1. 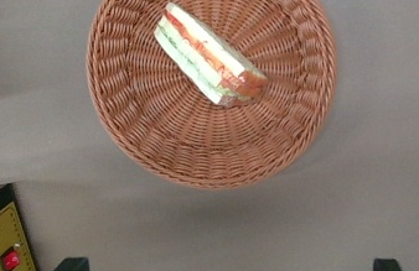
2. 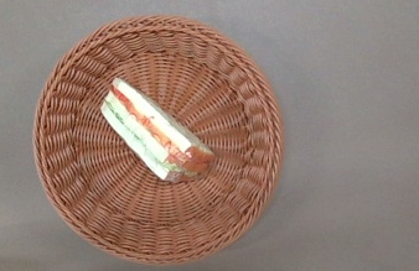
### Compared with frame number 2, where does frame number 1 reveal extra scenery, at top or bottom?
bottom

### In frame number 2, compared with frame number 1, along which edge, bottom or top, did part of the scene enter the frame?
top

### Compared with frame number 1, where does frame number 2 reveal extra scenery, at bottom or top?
top

